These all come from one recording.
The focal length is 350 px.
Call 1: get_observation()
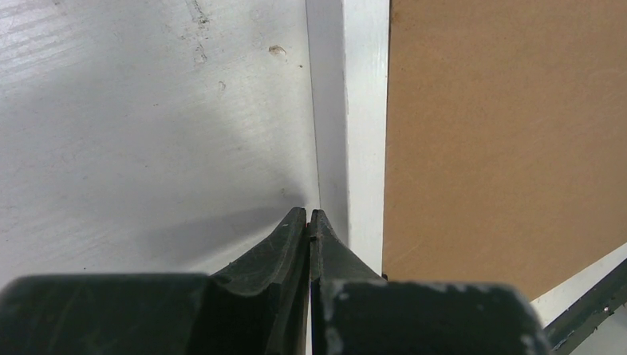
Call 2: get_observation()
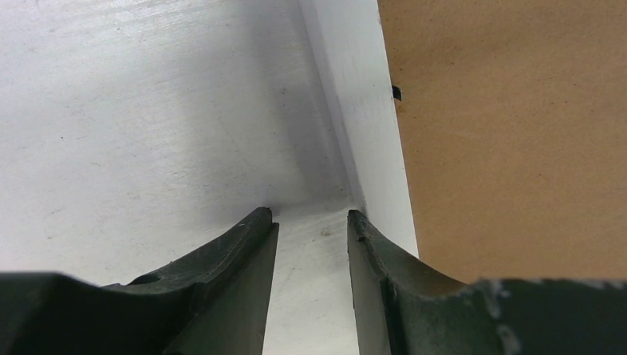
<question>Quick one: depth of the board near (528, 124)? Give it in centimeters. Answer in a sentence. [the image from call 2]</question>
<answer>The camera is 14.8 cm from the board near (528, 124).</answer>
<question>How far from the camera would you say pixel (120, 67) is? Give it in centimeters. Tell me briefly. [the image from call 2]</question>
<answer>Somewhere near 11.3 cm.</answer>
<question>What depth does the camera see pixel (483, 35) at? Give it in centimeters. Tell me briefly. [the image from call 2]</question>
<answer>Maybe 12.5 cm.</answer>
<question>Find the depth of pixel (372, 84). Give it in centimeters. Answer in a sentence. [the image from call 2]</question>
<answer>The depth is 12.5 cm.</answer>
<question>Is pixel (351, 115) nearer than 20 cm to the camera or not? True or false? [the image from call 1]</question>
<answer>True.</answer>
